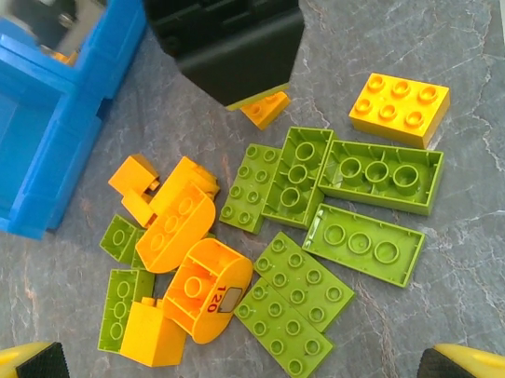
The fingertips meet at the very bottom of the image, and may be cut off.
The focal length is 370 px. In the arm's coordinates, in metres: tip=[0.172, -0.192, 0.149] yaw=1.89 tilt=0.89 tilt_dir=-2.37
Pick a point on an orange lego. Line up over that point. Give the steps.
Orange lego: at (398, 109)
Going straight down, the gripper lands at: (362, 350)
Gap right in the picture ≈ 0.041 m
Gap up in the picture ≈ 0.136 m
Picture right, in the arm's axes = (cos(yaw), sin(yaw)) = (cos(1.89), sin(1.89)) = (-0.314, 0.949)
Picture up, in the arm's axes = (-sin(yaw), cos(yaw)) = (-0.949, -0.314)
Move = gap right * picture right + gap up * picture up = 0.041 * (-0.314, 0.949) + 0.136 * (-0.949, -0.314) = (-0.142, -0.004) m
Target = tip + move = (0.172, -0.192) + (-0.142, -0.004) = (0.030, -0.196) m
Length of the move = sqrt((-0.142)^2 + (-0.004)^2) = 0.142 m
Already lined up (within 0.02 m)? 0.142 >= 0.02, so no
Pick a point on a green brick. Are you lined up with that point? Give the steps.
Green brick: at (293, 342)
Going straight down, the gripper lands at: (362, 350)
Gap right in the picture ≈ -0.038 m
Gap up in the picture ≈ 0.005 m
Picture right, in the arm's axes = (cos(yaw), sin(yaw)) = (cos(1.89), sin(1.89)) = (-0.314, 0.949)
Picture up, in the arm's axes = (-sin(yaw), cos(yaw)) = (-0.949, -0.314)
Move = gap right * picture right + gap up * picture up = -0.038 * (-0.314, 0.949) + 0.005 * (-0.949, -0.314) = (0.007, -0.038) m
Target = tip + move = (0.172, -0.192) + (0.007, -0.038) = (0.179, -0.230) m
Length of the move = sqrt(0.007^2 + (-0.038)^2) = 0.039 m
Lined up (within 0.02 m)? 0.039 >= 0.02, so no
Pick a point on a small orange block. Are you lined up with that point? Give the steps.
Small orange block: at (262, 112)
Going straight down, the gripper lands at: (362, 350)
Gap right in the picture ≈ -0.052 m
Gap up in the picture ≈ 0.172 m
Picture right, in the arm's axes = (cos(yaw), sin(yaw)) = (cos(1.89), sin(1.89)) = (-0.314, 0.949)
Picture up, in the arm's axes = (-sin(yaw), cos(yaw)) = (-0.949, -0.314)
Move = gap right * picture right + gap up * picture up = -0.052 * (-0.314, 0.949) + 0.172 * (-0.949, -0.314) = (-0.147, -0.103) m
Target = tip + move = (0.172, -0.192) + (-0.147, -0.103) = (0.025, -0.295) m
Length of the move = sqrt((-0.147)^2 + (-0.103)^2) = 0.179 m
Lined up (within 0.02 m)? 0.179 >= 0.02, so no
